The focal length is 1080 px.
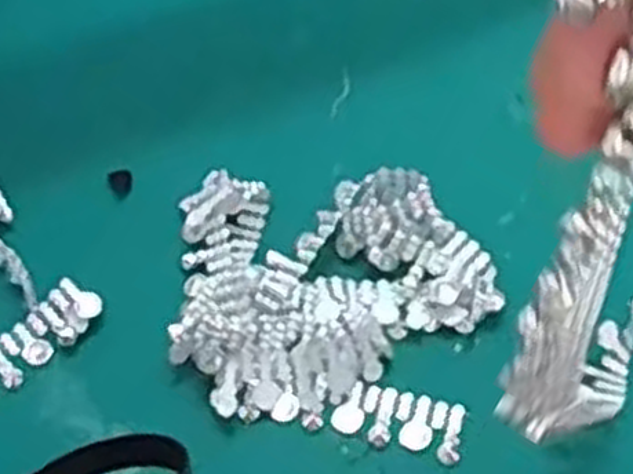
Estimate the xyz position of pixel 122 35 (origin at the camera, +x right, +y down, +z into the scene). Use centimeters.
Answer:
(-8.2, -8.5, 45.7)

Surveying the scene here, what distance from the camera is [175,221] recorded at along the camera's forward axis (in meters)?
0.409

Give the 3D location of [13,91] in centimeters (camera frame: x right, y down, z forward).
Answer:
(-12.3, -5.9, 43.9)

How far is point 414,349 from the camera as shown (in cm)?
37.9

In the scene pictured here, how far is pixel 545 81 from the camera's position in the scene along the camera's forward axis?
16.5 cm

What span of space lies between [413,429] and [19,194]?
0.174m

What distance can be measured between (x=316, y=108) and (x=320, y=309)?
99mm

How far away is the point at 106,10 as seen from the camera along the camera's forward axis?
0.462 metres

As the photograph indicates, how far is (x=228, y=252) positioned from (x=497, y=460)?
0.393 feet

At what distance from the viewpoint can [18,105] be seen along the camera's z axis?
435 millimetres

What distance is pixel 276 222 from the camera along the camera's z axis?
1.336ft

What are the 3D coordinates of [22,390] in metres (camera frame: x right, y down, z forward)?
(-0.102, 0.053, 0.374)

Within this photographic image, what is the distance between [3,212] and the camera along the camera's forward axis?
1.333ft

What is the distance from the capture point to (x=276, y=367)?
370 mm

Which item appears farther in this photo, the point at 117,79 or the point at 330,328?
the point at 117,79

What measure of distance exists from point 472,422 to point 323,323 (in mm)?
61

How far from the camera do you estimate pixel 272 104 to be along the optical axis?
0.444 meters

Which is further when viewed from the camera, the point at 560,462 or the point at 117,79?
the point at 117,79

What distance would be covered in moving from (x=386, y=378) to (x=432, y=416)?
2.0 cm

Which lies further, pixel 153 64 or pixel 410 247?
pixel 153 64

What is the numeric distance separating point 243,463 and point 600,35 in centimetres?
23.7
